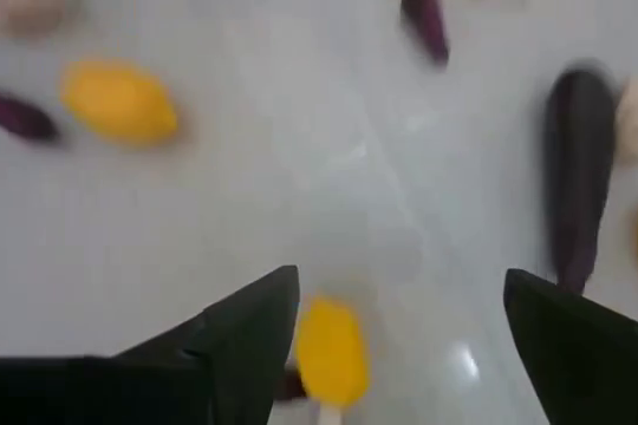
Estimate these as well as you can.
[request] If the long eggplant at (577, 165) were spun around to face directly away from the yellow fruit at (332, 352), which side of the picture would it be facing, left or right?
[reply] right
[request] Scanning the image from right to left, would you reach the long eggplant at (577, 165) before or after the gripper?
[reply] before
